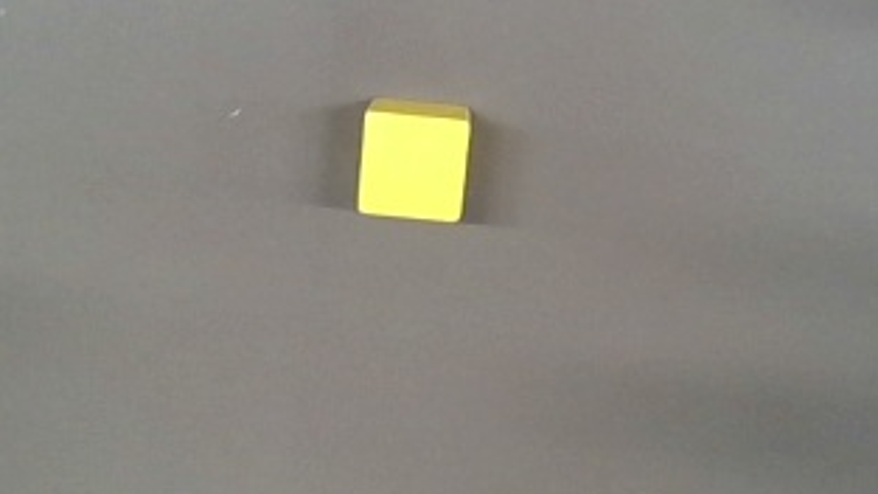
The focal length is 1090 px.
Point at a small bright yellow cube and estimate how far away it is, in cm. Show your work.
Location: (413, 141)
Opposite edges: (409, 216), (420, 101)
Size in pixels = sqrt((420 - 409)^2 + (216 - 101)^2) = 116 px
Real size ≈ 5.5 cm
Depth = focal length * real size / size in pixels = 1090 * 5.5 / 116 = 51.7 cm
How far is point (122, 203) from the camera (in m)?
0.58
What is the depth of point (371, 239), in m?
0.57
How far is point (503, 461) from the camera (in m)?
0.60
